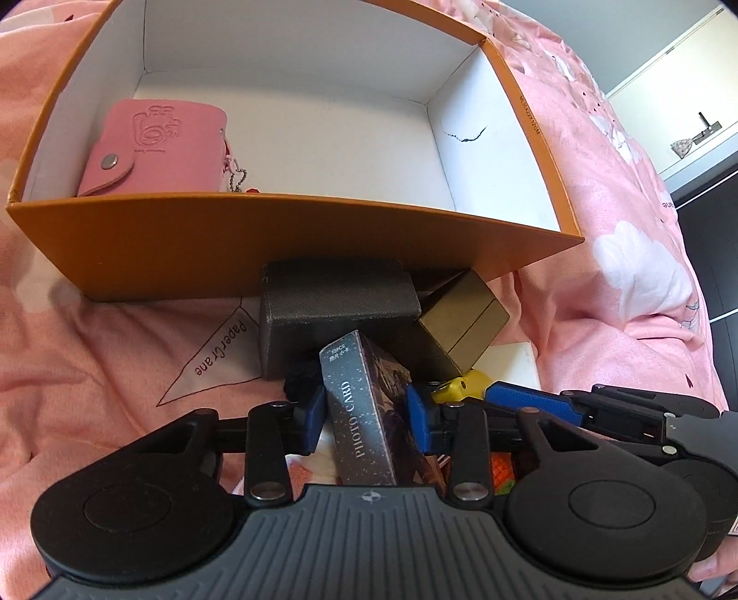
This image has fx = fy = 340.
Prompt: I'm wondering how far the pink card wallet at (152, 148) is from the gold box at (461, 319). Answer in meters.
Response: About 0.201 meters.

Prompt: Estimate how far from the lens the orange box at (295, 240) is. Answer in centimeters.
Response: The depth is 13.8 centimeters.

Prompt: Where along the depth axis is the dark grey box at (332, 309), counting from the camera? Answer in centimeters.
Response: Maybe 15.0 centimeters.

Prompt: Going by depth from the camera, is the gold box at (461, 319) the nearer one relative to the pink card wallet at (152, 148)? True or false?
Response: False

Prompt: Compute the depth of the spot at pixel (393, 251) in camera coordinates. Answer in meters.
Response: I'd estimate 0.169 meters.

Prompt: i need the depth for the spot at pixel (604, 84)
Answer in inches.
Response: Around 66.0 inches.

